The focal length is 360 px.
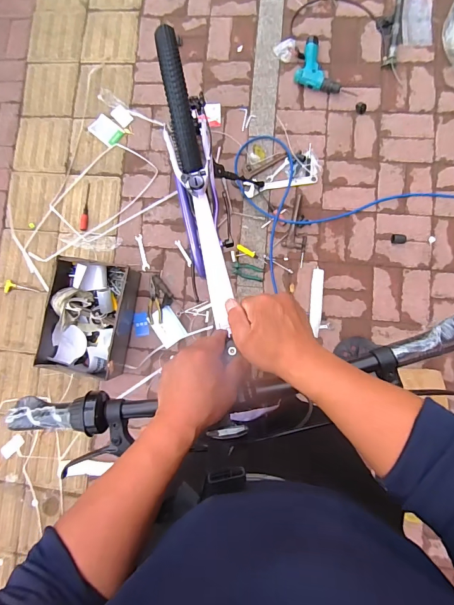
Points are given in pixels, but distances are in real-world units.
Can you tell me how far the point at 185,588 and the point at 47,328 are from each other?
116.9cm

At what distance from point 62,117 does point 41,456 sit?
54.53 inches

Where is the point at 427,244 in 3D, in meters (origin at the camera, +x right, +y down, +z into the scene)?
(0.716, -0.215, 1.327)

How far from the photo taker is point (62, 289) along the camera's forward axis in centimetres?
124.9

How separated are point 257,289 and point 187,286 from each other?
0.269m

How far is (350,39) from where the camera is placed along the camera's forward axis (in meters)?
1.391

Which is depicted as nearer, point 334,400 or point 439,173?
point 334,400

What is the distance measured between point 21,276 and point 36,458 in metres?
0.712

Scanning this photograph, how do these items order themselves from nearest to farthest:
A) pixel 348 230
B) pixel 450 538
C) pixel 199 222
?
pixel 450 538
pixel 199 222
pixel 348 230

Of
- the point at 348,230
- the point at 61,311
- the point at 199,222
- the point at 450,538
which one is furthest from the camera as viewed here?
the point at 348,230

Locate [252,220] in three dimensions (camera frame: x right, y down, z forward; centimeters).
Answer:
(9.7, -32.2, 136.6)

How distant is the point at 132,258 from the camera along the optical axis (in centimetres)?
139.3

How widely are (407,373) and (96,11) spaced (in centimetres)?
190.5

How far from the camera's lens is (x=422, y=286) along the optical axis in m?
1.329

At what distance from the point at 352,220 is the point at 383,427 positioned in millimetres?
1127

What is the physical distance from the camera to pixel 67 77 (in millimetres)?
1435

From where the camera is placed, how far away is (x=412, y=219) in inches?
52.79

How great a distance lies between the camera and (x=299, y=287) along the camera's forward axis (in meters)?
1.363

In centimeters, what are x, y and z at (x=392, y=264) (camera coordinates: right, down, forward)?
(59.7, -14.6, 133.8)

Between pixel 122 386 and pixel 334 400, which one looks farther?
pixel 122 386

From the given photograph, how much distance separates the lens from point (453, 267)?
1328 millimetres

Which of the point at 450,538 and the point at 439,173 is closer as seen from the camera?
the point at 450,538

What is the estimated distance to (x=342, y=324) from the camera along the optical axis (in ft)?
4.411
